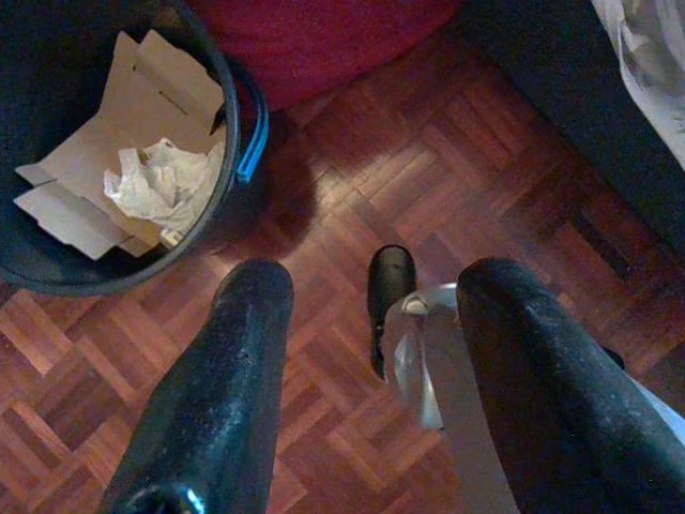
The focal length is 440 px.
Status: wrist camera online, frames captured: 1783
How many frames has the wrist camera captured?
The wrist camera has captured 1783 frames.

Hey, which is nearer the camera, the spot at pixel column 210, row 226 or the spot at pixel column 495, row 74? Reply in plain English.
In the comparison between the spot at pixel column 210, row 226 and the spot at pixel column 495, row 74, the closer to the camera is the spot at pixel column 210, row 226.

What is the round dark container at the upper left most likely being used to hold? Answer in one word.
Trash

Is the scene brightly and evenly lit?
No, the lighting is dim and uneven, with dark areas around the edges.

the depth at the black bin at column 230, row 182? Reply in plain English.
The distance from the camera to the black bin at column 230, row 182 is 372 mm.

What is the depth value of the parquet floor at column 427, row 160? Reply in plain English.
The z-distance from the camera to the parquet floor at column 427, row 160 is 634 mm.

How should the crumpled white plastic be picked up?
Pinch a loose fold gently.

